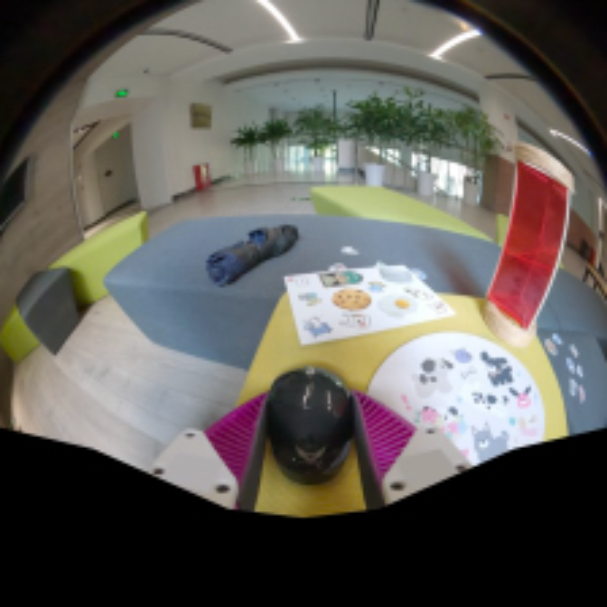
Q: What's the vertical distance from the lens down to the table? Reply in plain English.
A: The camera is at 182 millimetres.
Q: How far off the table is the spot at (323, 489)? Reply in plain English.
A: It's 0 millimetres up.
